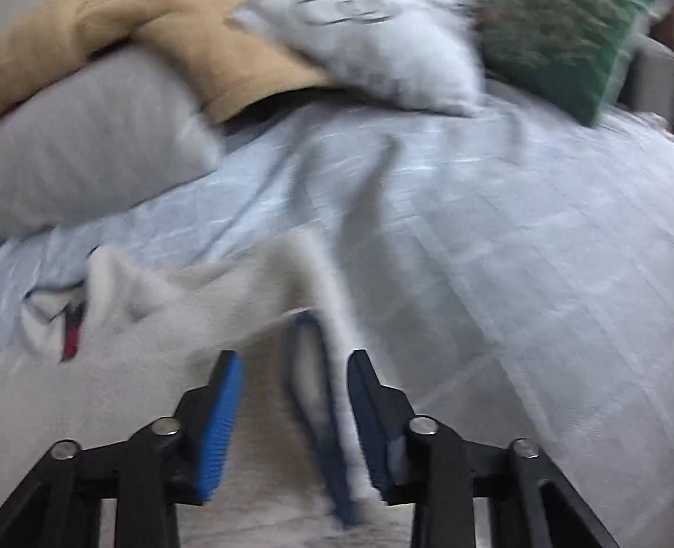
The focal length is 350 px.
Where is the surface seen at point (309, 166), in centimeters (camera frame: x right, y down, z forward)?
(-3.2, -13.1, 41.2)

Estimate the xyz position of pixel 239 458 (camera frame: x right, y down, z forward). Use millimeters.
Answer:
(-53, 106, 175)

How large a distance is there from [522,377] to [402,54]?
0.42 m

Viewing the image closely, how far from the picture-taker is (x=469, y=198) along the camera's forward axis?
0.949 ft

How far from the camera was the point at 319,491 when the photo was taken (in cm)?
15.6

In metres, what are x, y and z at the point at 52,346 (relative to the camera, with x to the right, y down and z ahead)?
(-0.302, 0.082, 0.279)

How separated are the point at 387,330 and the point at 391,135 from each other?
0.860 ft

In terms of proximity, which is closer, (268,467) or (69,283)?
(268,467)

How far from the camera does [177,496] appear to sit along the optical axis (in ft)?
0.20

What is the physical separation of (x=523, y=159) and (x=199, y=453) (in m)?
0.38

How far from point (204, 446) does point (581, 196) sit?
0.34 meters

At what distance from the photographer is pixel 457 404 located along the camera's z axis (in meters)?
0.19

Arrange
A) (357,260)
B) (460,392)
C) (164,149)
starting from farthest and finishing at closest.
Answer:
(164,149) > (357,260) > (460,392)

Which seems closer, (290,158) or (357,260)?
(357,260)

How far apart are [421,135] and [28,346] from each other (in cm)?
53.4

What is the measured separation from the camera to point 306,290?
9.49 inches

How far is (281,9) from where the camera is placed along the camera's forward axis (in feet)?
1.29

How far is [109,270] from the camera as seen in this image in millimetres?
309

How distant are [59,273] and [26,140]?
224mm

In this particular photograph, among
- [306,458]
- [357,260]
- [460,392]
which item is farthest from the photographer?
[357,260]

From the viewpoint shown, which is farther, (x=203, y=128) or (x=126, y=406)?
(x=203, y=128)

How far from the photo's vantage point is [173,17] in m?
0.34

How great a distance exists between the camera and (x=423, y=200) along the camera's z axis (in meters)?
0.31
